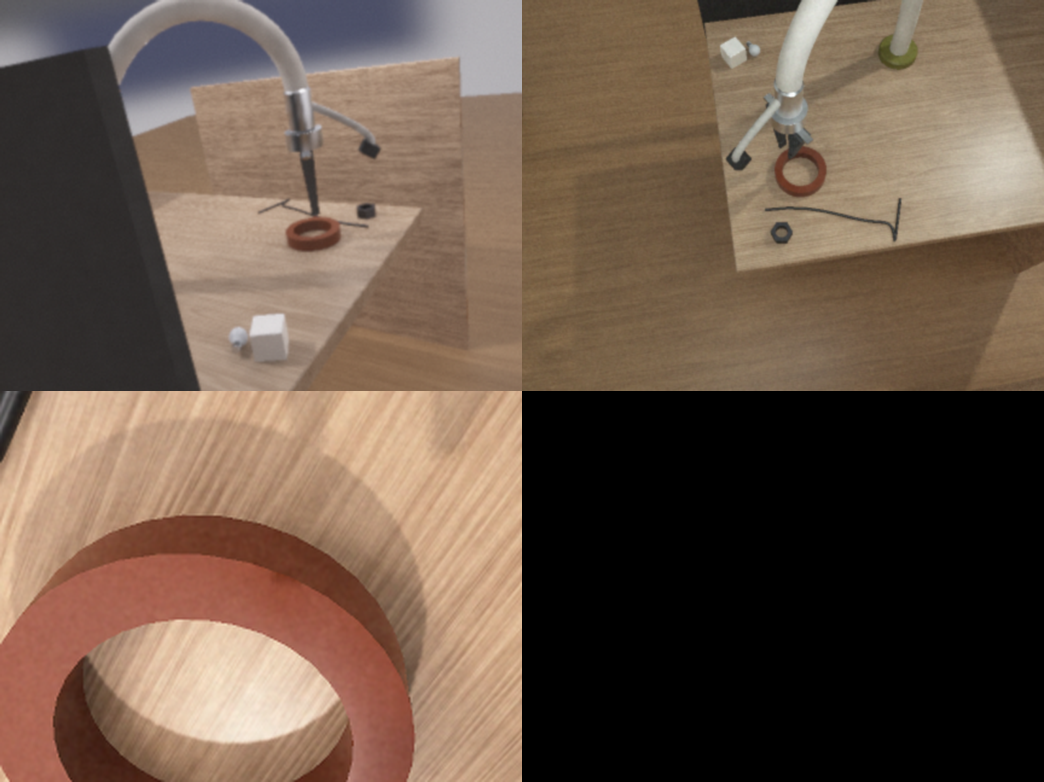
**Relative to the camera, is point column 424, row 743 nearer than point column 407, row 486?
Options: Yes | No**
No

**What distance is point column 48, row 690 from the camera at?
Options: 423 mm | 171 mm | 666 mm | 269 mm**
171 mm

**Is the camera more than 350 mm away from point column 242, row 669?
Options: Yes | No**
No

